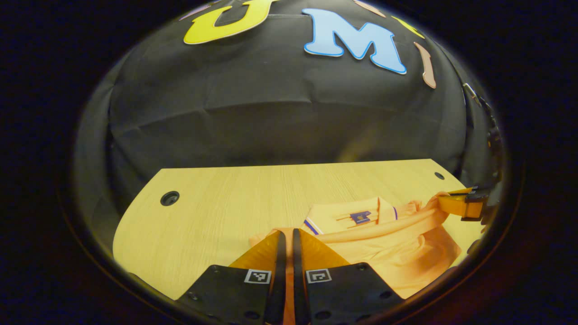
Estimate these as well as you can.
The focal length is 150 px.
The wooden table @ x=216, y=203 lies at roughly 25.6 cm from the camera.
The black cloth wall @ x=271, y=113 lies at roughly 35.7 cm from the camera.
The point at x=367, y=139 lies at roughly 40.9 cm from the camera.
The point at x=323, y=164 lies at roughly 39.1 cm from the camera.
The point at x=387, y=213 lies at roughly 21.3 cm from the camera.
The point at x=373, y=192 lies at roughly 28.4 cm from the camera.
